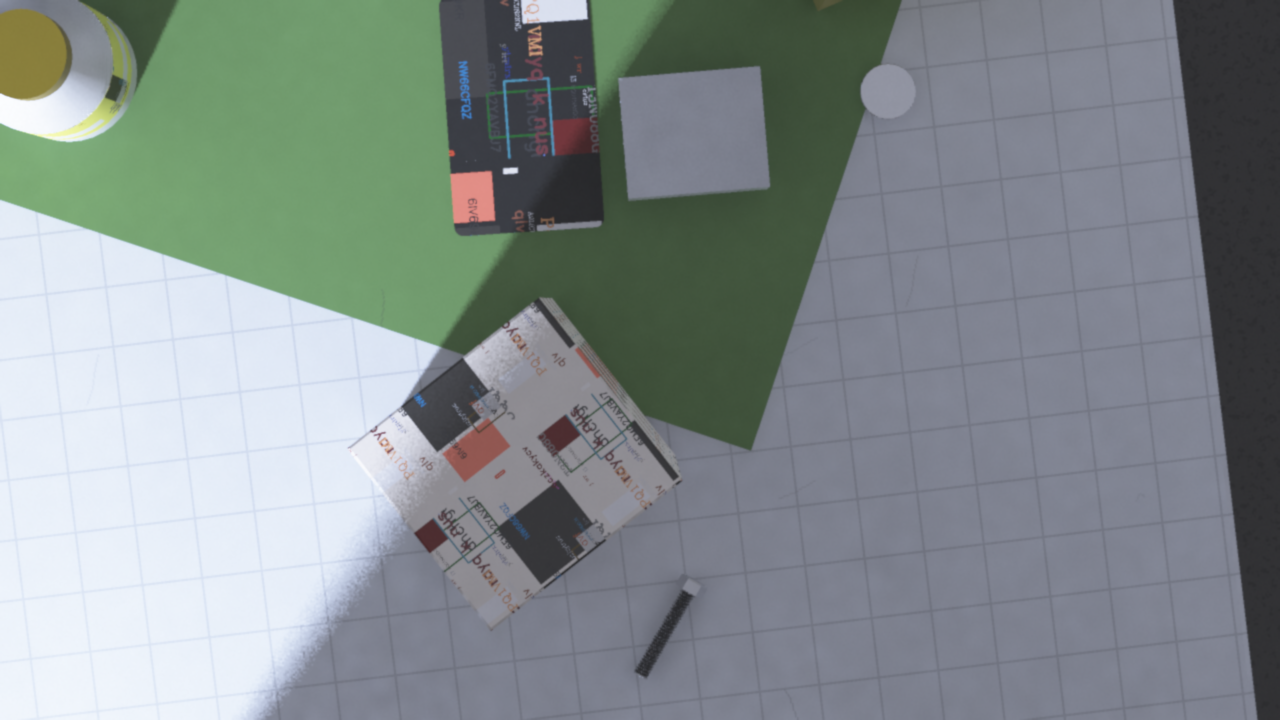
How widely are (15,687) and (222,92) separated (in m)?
0.227

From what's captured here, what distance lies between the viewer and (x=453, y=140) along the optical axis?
4.389ft

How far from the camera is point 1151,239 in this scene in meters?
1.341

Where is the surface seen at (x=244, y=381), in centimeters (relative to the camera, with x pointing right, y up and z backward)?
(-14.2, -0.8, -134.1)

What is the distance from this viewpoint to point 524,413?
1.148 m

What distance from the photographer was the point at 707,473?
1342 mm

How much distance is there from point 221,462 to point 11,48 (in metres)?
0.186

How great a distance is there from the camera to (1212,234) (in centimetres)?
194.8

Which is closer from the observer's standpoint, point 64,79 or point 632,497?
point 632,497

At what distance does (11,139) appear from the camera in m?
1.338

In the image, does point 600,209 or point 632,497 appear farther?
point 600,209

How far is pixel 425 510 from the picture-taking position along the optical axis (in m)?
1.149

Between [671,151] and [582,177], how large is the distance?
0.145 feet

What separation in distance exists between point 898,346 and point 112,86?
295mm

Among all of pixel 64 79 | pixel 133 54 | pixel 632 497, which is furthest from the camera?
pixel 133 54

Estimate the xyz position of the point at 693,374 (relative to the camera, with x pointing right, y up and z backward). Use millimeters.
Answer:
(19, -5, -1340)

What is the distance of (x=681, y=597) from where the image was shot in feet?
4.384
